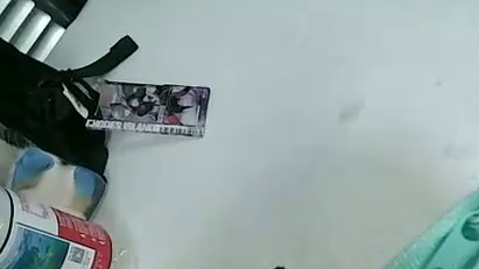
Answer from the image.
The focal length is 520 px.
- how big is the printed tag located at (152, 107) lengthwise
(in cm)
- I'd put the printed tag located at (152, 107) at 10.4 cm.
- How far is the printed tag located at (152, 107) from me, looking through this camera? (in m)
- The depth is 0.486 m.
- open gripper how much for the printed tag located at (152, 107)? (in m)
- About 0.048 m across.
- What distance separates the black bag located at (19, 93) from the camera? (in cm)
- The black bag located at (19, 93) sits about 43.6 cm away.
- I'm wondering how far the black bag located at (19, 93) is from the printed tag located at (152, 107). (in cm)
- Somewhere around 10.6 cm.
